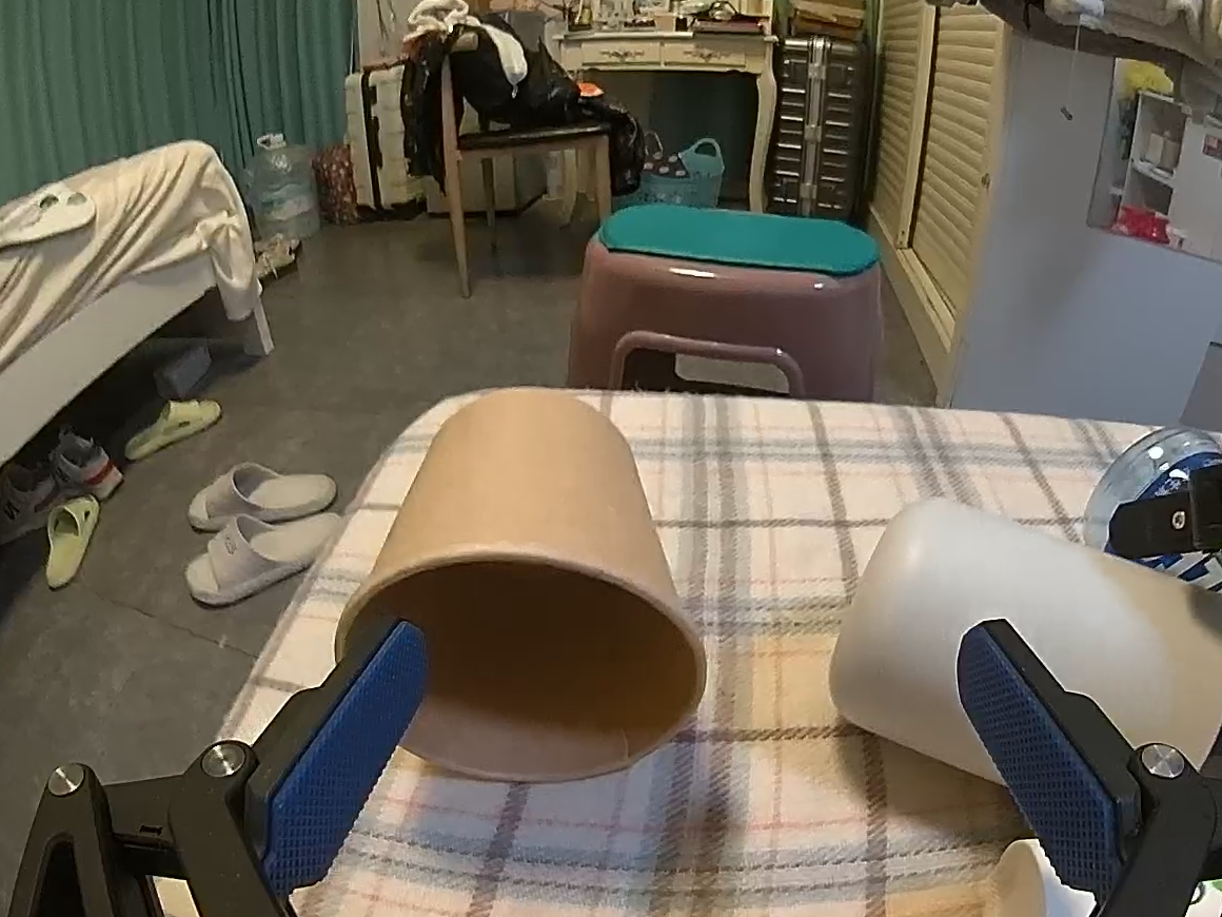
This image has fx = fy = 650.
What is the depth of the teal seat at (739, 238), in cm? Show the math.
True size: about 30.7 cm
Edges: (603, 224), (878, 253)
Apparent size = sqrt((878 - 603)^2 + (253 - 224)^2) = 277 px
Depth = focal length * true size / apparent size = 650 * 30.7 / 277 = 72.0 cm
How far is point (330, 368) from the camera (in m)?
1.370
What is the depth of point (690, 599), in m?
0.220
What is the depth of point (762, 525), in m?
0.251
